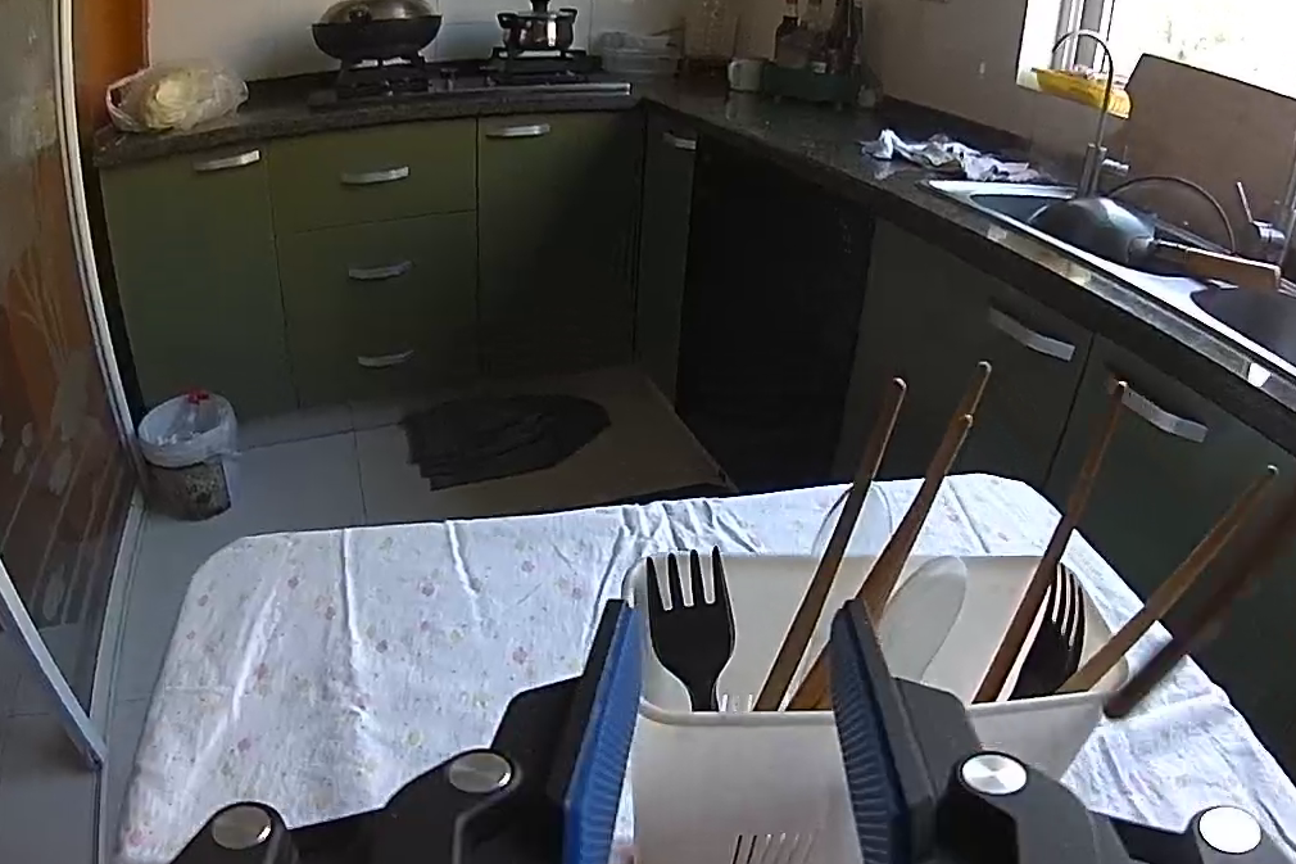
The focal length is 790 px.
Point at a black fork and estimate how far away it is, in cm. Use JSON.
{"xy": [692, 627], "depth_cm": 23.2}
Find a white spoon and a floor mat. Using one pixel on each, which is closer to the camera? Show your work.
White spoon: pixel (927, 607), depth: about 23.9 cm
Floor mat: pixel (503, 434), depth: about 184.1 cm
Comparison: 23.9 < 184.1
Closer: white spoon
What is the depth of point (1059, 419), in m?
0.828
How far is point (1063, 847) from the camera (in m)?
0.063
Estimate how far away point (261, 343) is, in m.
1.571
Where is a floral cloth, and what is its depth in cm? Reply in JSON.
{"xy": [407, 659], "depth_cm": 37.4}
